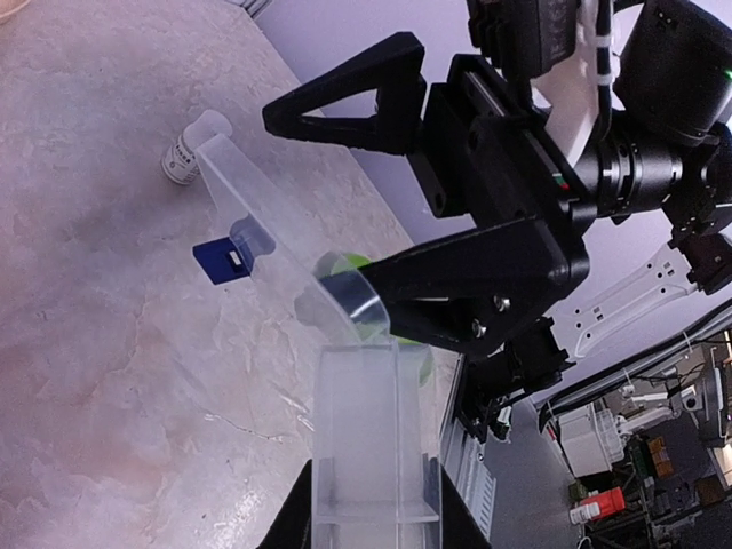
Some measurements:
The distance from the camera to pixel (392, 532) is 70 mm.
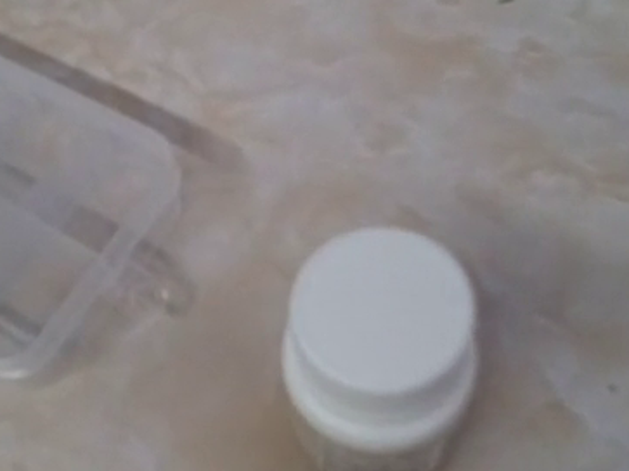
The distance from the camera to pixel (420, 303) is 135 mm.
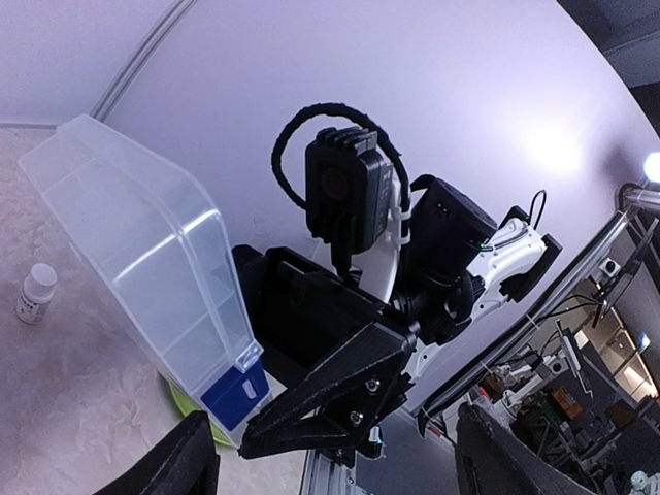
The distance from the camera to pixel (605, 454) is 2141 mm.
